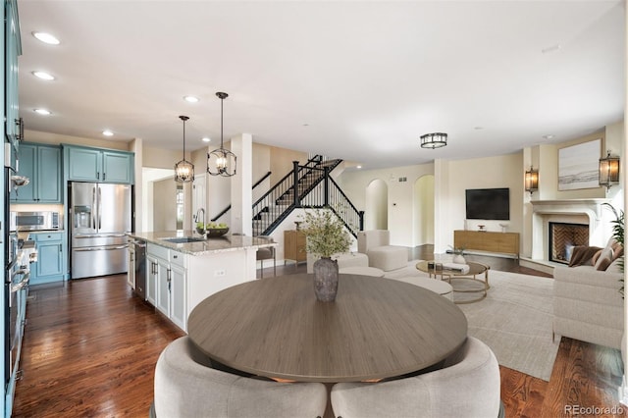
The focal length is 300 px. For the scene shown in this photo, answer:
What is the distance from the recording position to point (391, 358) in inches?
34.9

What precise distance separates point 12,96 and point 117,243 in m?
4.38

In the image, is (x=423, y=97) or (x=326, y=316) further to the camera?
(x=423, y=97)

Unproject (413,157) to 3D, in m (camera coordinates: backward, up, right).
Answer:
(-7.92, 1.37, 2.65)

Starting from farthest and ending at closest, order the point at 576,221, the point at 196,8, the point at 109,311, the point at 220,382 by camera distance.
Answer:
the point at 576,221 > the point at 109,311 > the point at 196,8 > the point at 220,382

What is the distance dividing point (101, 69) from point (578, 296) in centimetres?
486

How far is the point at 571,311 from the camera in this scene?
8.62ft

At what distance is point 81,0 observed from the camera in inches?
78.2

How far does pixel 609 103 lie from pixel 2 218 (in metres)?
6.11

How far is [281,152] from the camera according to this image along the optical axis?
8.20 metres

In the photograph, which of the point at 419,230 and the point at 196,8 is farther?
the point at 419,230

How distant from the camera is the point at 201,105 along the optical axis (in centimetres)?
394

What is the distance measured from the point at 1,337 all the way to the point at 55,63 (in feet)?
8.43

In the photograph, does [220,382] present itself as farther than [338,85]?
No

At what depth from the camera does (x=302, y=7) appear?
2.04 metres

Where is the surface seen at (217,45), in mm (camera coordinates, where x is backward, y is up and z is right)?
(-2498, 1370, -810)

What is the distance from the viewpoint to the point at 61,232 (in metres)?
5.00

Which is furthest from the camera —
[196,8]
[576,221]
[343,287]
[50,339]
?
[576,221]

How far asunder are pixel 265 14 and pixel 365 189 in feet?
28.7

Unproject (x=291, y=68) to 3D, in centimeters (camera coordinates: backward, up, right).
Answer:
(-290, 137, -22)

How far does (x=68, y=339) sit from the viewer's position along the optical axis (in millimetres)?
2850

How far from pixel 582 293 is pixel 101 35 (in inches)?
178

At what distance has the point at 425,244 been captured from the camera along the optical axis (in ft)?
32.6
